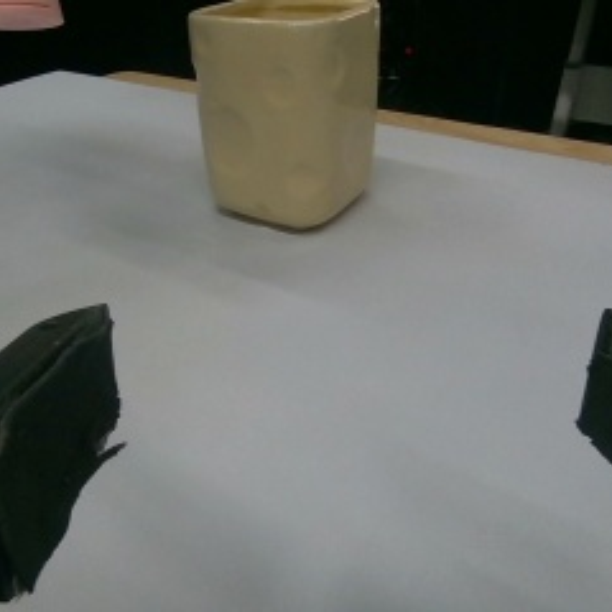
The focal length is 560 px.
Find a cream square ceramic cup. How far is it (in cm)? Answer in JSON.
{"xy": [284, 54], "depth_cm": 25.7}
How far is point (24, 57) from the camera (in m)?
0.843
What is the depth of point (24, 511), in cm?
6.7
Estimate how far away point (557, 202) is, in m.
0.338
